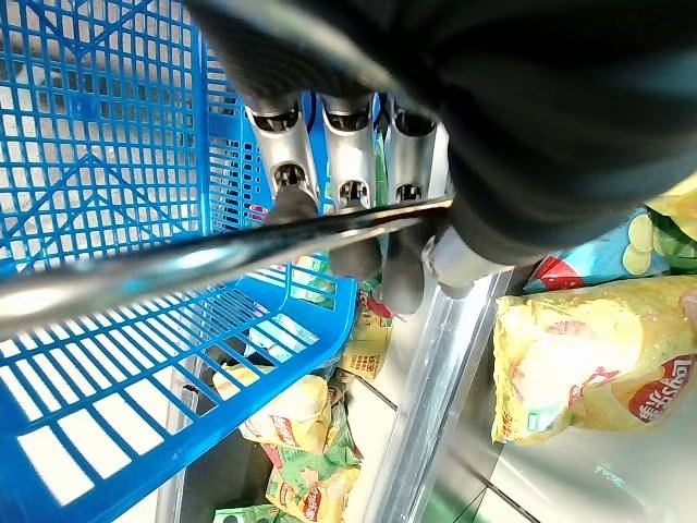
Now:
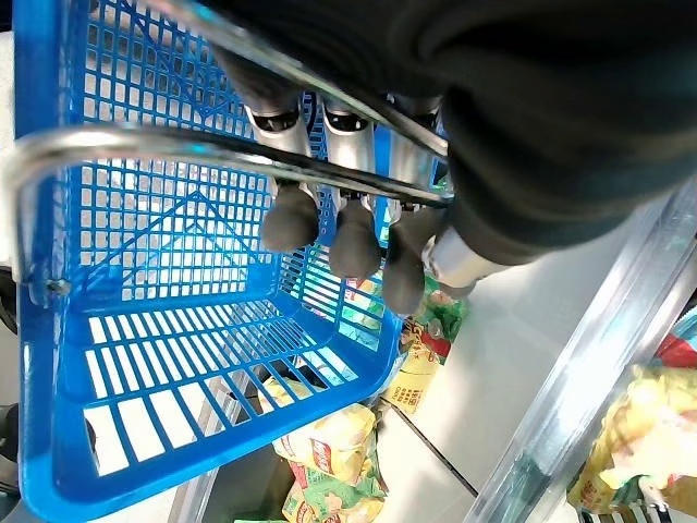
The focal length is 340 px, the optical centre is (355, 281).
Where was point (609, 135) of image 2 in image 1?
on the gripper
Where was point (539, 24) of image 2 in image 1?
on the gripper
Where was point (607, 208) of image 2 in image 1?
on the gripper
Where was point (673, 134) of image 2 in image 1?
on the gripper
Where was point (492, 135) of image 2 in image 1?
on the gripper
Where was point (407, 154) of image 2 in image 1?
on the gripper
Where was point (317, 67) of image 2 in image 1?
on the gripper
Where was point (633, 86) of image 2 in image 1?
on the gripper
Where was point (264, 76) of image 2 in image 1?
on the gripper
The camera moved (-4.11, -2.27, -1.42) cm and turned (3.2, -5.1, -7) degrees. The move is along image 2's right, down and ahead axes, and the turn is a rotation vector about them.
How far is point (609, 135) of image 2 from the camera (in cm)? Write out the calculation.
Same point in image 1: it moves with the camera, so can't triangulate
Depth by eye: about 5.0 cm
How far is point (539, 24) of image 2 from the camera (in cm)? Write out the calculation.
Same point in image 1: it moves with the camera, so can't triangulate
Depth by eye: about 4.5 cm
